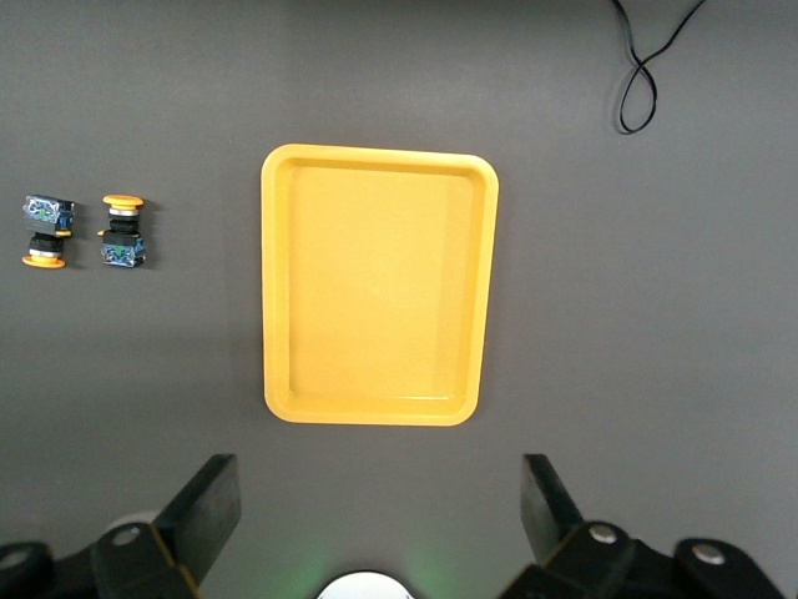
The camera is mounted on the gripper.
If you stretched a string from the yellow tray seen at (277, 287) straight to the orange-capped button seen at (122, 232), how long would it be? Give it in centimeters. 18.5 centimeters
Estimate depth: the orange-capped button. Give it in centimeters. 54.8 centimeters
Would a ruler show the yellow tray as wider than 60 centimeters? nope
